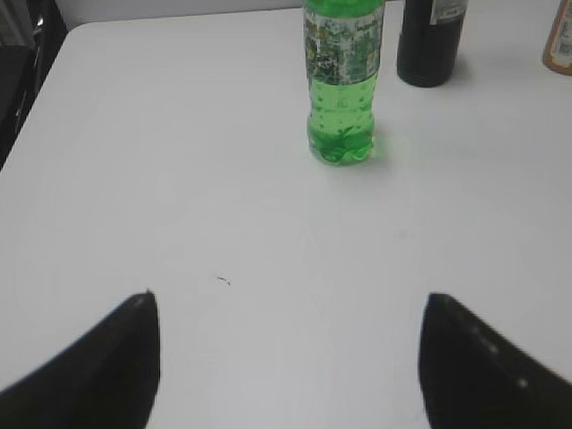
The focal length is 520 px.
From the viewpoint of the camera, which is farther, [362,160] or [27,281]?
[362,160]

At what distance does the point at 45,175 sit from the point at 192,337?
0.23 metres

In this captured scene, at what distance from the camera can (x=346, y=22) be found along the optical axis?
35.9 centimetres

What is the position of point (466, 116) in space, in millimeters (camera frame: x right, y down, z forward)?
(181, -99, 522)

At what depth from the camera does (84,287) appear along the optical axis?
0.41 meters

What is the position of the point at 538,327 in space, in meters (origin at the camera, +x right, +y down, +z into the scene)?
(0.177, 0.079, 0.372)

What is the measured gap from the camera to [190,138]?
0.52 metres

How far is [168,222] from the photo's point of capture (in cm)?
44.9

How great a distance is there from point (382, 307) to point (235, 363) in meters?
0.12

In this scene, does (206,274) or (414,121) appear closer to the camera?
(206,274)

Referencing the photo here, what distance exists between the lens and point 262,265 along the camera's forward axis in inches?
16.45

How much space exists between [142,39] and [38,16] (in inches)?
7.35

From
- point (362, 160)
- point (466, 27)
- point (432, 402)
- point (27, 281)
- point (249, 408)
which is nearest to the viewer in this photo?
point (432, 402)

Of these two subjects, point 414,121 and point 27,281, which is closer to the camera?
point 27,281

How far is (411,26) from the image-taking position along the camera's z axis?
505mm

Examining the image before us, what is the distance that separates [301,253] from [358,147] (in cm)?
11.6

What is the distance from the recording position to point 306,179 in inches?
18.81

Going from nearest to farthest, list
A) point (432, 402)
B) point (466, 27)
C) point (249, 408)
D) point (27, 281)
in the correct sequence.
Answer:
point (432, 402) < point (249, 408) < point (27, 281) < point (466, 27)

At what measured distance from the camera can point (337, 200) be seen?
0.46 meters

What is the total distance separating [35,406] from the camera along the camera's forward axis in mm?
74

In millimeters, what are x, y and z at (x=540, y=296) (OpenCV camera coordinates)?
(187, 60, 387)

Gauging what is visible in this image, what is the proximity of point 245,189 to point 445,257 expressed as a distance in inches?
7.17

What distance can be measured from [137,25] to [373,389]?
53.6 cm
